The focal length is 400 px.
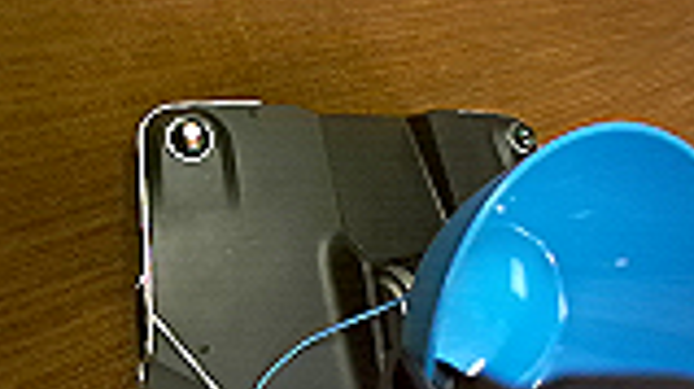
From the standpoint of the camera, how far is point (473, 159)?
653 mm

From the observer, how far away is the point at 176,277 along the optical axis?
421mm

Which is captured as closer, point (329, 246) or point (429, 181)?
point (329, 246)

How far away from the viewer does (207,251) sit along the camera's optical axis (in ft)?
1.451

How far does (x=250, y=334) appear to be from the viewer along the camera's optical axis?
0.421 meters

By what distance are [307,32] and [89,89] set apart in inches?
16.69

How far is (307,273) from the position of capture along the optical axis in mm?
466

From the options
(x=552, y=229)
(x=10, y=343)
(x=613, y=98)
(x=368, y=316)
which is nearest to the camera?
(x=552, y=229)

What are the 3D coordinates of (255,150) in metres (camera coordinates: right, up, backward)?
(-0.117, 0.056, -0.506)

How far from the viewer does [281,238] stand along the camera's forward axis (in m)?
0.473

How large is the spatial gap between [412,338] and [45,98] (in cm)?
74.5

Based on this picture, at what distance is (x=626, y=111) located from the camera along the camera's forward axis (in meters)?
1.046

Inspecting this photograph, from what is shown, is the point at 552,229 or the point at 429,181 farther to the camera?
the point at 429,181

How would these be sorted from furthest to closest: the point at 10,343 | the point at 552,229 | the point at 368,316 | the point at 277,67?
the point at 277,67
the point at 10,343
the point at 368,316
the point at 552,229

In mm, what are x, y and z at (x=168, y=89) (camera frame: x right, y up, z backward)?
(-294, 172, -649)

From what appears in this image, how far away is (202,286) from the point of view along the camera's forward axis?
426 millimetres

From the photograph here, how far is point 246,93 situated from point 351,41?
0.261 m

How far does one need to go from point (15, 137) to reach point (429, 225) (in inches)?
26.54

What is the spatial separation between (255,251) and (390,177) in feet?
0.834

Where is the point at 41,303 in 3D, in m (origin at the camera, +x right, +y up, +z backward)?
(-0.465, -0.166, -0.597)

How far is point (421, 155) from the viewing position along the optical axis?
660mm

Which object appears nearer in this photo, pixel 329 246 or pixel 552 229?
pixel 552 229

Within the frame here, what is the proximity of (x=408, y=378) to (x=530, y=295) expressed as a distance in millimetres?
100
